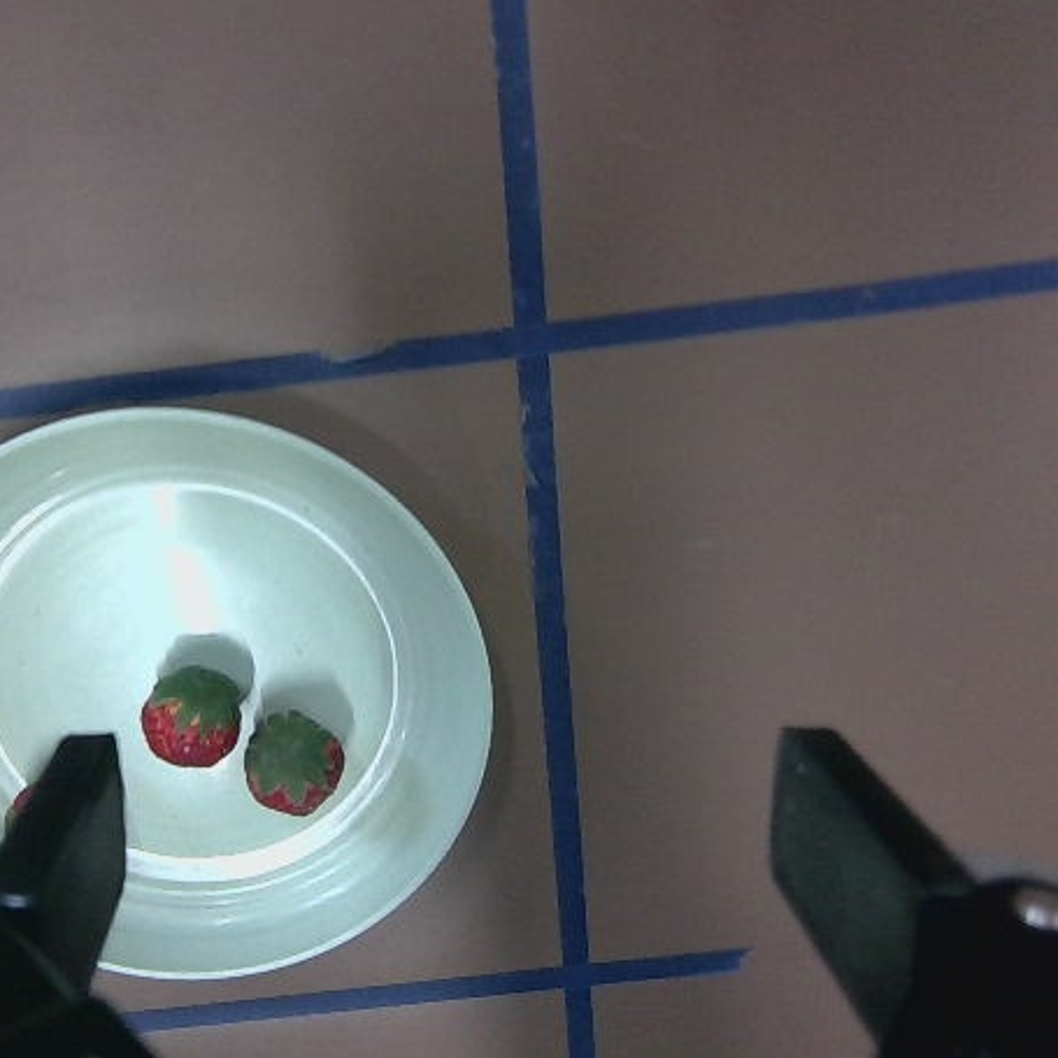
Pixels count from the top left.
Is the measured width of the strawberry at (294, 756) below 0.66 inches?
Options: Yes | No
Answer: No
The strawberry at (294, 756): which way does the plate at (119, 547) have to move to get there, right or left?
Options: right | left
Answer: right
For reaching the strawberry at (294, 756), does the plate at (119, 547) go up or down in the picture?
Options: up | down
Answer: down
